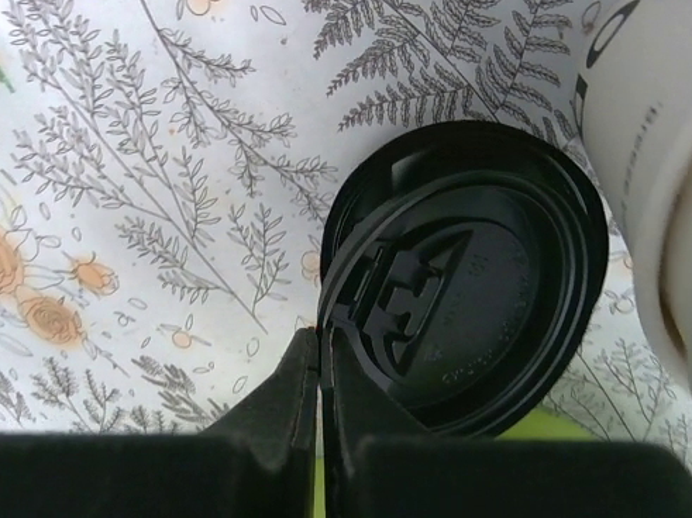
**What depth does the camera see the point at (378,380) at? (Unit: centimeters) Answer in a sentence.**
The point at (378,380) appears at a camera distance of 17.0 cm.

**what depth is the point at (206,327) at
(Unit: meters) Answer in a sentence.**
The point at (206,327) sits 0.247 m from the camera.

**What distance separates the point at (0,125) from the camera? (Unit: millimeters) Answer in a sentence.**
The camera sees the point at (0,125) at a depth of 210 mm.

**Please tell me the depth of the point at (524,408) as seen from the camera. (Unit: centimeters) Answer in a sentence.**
In this image, the depth of the point at (524,408) is roughly 18.0 cm.

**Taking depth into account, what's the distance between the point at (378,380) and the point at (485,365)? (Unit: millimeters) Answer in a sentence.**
The 3D distance between the point at (378,380) and the point at (485,365) comes to 37 mm.

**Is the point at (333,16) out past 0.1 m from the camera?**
Yep.

